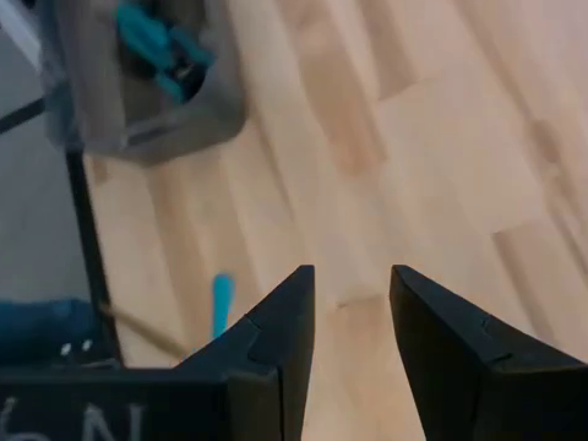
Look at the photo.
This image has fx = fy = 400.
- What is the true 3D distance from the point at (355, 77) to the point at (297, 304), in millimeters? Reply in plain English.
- The real-world distance between the point at (355, 77) and the point at (297, 304) is approximately 284 millimeters.
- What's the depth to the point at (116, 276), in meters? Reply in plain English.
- The point at (116, 276) lies at roughly 0.372 meters from the camera.
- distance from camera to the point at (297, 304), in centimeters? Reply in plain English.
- The estimated depth of the point at (297, 304) from the camera is 7.9 centimeters.
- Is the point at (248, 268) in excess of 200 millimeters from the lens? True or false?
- true
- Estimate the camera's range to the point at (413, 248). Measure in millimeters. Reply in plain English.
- The point at (413, 248) sits 289 millimeters from the camera.
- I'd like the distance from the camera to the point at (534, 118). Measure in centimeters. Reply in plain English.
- The distance from the camera to the point at (534, 118) is 27.4 centimeters.
